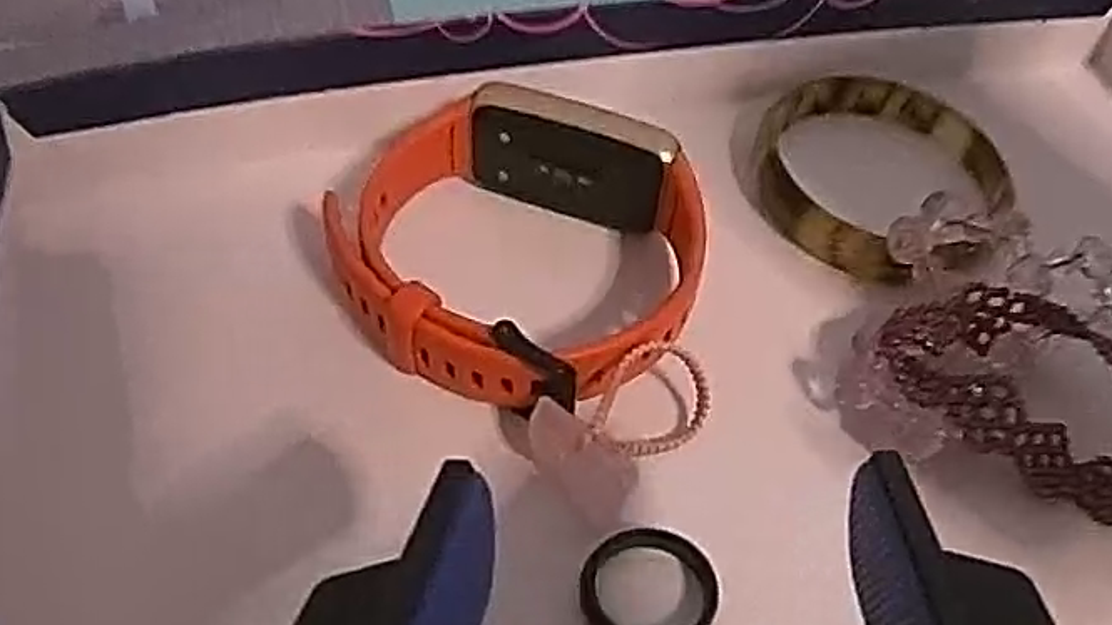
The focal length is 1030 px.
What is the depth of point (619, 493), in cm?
16.8
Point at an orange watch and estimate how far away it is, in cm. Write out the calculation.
Pixel: (524, 144)
Edges: (382, 351), (674, 139)
Span in the image = √((674 − 382)² + (351 − 139)²) = 361 px
Actual span ≈ 6.8 cm
Distance = focal length × actual span / span in the image = 1030 × 6.8 / 361 = 19.4 cm
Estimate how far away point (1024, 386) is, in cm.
19.7
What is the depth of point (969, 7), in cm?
25.8
